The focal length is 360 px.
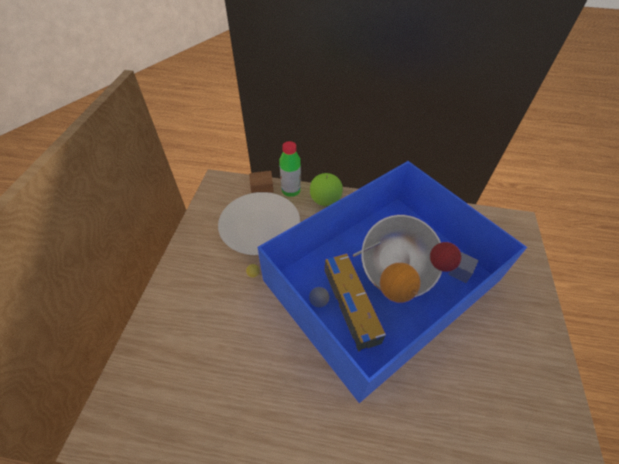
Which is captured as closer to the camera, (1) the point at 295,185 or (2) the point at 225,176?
(1) the point at 295,185

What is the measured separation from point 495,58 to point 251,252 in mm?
801

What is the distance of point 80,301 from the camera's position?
0.733m

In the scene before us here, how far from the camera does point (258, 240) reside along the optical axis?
0.820 m

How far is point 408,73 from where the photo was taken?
3.316ft

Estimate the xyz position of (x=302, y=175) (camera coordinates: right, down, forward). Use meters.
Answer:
(-0.025, -0.214, 1.385)

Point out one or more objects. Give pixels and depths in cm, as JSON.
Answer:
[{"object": "box", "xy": [353, 303], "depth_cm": 67.7}, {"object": "plate", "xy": [255, 220], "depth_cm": 85.6}, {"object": "block", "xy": [261, 182], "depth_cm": 89.9}, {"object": "ball", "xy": [319, 297], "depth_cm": 69.2}]

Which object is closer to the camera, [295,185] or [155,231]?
[295,185]

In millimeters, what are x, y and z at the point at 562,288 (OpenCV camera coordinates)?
(1274, 282, 1824)

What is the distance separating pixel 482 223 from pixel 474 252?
84 mm

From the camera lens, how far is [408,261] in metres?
0.770

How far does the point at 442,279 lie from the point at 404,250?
0.325ft

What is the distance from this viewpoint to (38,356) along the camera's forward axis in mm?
646

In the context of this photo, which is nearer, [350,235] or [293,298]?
[293,298]

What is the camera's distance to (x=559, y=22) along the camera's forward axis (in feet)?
2.805

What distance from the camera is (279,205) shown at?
87.4cm

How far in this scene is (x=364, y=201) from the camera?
80.5cm

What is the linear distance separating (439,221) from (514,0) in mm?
542
